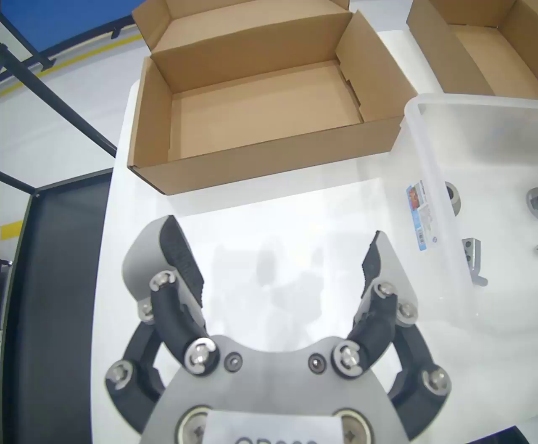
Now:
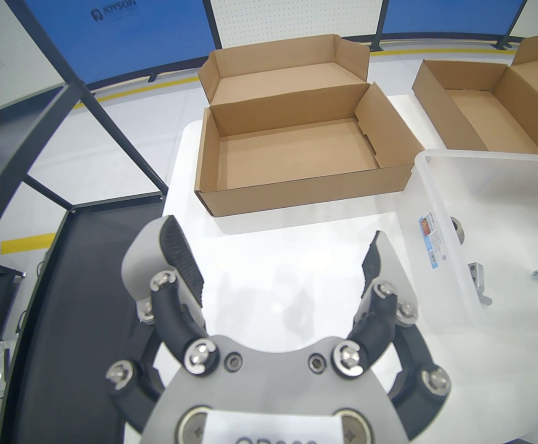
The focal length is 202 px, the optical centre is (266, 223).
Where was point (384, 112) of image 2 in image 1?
[370, 49]
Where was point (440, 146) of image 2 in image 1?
[436, 90]
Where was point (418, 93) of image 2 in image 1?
[414, 28]
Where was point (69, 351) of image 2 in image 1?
[52, 340]
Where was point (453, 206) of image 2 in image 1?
[449, 167]
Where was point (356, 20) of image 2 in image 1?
out of view
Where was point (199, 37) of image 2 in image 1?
out of view
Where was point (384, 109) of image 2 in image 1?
[370, 45]
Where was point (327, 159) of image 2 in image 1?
[302, 115]
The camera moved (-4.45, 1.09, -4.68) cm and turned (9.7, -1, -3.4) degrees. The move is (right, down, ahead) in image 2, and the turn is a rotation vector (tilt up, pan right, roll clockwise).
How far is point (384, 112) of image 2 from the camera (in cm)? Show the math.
In image 1: (370, 49)
Lens distortion: too large to triangulate
Depth by eye: about 32.8 cm
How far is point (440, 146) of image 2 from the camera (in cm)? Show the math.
In image 1: (436, 90)
Lens distortion: too large to triangulate
Depth by eye: about 35.1 cm
